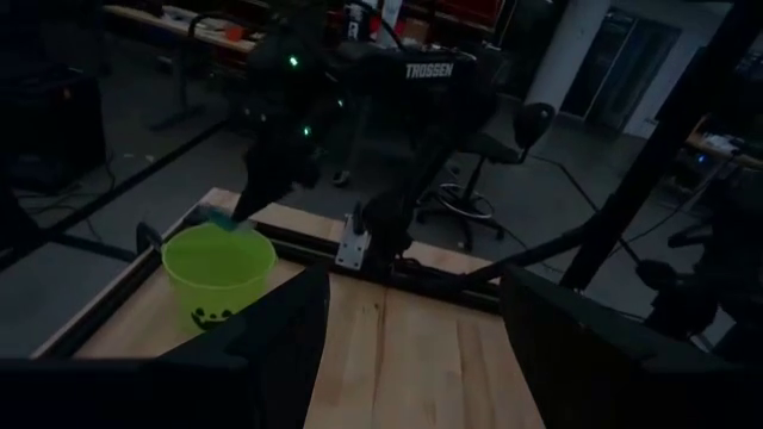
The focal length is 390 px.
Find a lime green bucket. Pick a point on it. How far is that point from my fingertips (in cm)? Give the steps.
Where the fingertips would meet: at (419, 285), depth ≈ 11.0 cm
Lime green bucket: at (218, 261), depth ≈ 59.5 cm
Forward = object depth − fingertip depth = 59.5 − 11.0 = 48.5 cm
Right of the fingertips ≈ -26.6 cm
Down from the fingertips ≈ 4.9 cm
Distance = √(forward² + right² + down²) = √(48.5² + (-26.6)² + 4.9²) = 55.5 cm
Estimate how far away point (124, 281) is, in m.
0.59
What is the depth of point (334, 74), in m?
0.46
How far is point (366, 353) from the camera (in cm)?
61.1
